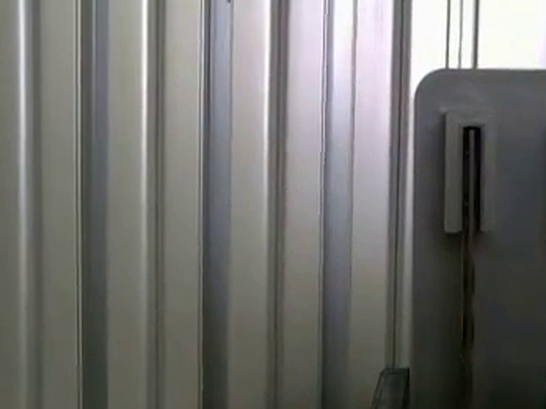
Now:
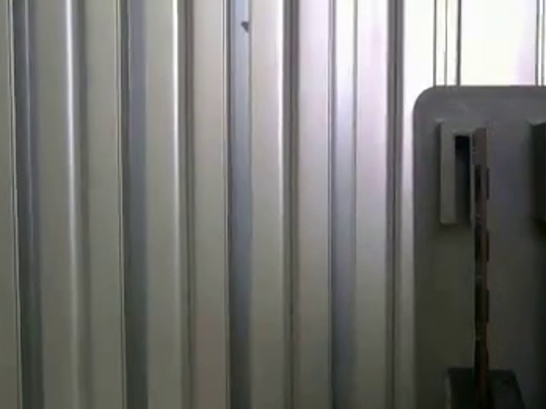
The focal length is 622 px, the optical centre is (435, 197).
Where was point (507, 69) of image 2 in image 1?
[533, 48]
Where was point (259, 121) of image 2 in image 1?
[241, 102]
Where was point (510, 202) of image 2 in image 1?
[530, 205]
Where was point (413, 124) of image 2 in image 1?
[415, 112]
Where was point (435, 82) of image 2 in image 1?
[447, 60]
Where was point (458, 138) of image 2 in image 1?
[467, 130]
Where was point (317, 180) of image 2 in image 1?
[306, 173]
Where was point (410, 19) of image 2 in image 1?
out of view
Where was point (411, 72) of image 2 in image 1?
[419, 51]
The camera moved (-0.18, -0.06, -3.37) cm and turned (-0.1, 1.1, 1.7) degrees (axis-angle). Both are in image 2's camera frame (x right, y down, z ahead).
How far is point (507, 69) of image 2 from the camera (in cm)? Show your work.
Match in image 1: (533, 48)
Lens distortion: small
Without the rotation = (533, 48) rotated by (0.1, -1.1, -1.7) degrees = (516, 45)
Parallax in y = 45 − 69 = -24 px
Pixels from centre = 45 − 197 = -152 px
Depth = (focal length × move down − pixels from centre × move ahead) ÷ parallax = (622 × (-0.06) − (-152) × (-3.37)) ÷ (-24) = (-37.32 − 512.24) ÷ (-24) = -549.56 ÷ (-24) = 22.9 cm
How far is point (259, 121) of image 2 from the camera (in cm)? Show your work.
Match in image 1: (241, 102)
Lens distortion: small
Without the rotation = (241, 102) rotated by (0.1, -1.1, -1.7) degrees = (225, 106)
Parallax in x = 225 − 259 = -34 px
Pixels from centre = 225 − 435 = -210 px
Depth = (focal length × move right − pixels from centre × move ahead) ÷ parallax = (622 × (-0.18) − (-210) × (-3.37)) ÷ (-34) = (-111.96 − 707.7) ÷ (-34) = -819.66 ÷ (-34) = 24.1 cm
